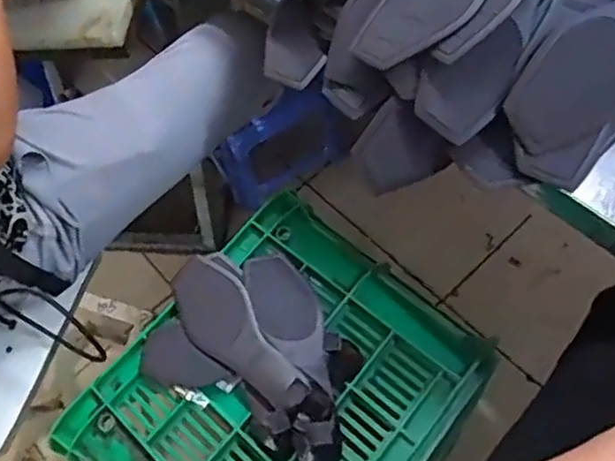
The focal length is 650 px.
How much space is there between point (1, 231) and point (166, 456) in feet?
0.949

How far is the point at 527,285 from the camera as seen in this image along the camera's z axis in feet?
4.535

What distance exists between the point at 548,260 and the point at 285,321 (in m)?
0.794

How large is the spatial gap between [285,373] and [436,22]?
37.9 centimetres

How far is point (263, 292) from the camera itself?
2.412ft

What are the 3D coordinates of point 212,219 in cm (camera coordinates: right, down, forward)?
(-20.4, -2.4, 137.4)

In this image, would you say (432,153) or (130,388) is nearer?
(432,153)

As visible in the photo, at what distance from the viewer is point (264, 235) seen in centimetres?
79.1

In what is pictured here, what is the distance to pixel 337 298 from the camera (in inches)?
29.51

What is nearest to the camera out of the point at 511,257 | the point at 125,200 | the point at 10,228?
the point at 10,228

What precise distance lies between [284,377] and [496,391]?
0.654 m

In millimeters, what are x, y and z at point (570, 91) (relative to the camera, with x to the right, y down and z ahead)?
(204, -110, 519)

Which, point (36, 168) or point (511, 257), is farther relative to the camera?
point (511, 257)

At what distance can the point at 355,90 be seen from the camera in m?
0.582

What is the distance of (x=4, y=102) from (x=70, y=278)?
0.223 metres

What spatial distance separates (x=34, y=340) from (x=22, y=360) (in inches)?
1.01

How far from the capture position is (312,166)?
148.5 cm

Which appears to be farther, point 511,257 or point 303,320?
point 511,257

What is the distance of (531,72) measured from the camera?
1.692 feet

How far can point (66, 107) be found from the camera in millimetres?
705

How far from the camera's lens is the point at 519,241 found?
132.9 cm

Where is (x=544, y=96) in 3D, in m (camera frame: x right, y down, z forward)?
(0.184, -0.105, 0.517)

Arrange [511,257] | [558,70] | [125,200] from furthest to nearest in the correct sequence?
[511,257]
[125,200]
[558,70]
